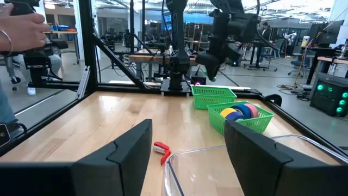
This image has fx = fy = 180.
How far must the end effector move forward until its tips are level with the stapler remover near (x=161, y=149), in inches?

About 8.7 inches

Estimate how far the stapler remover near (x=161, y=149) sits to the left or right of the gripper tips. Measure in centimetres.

Left by 3.6 centimetres

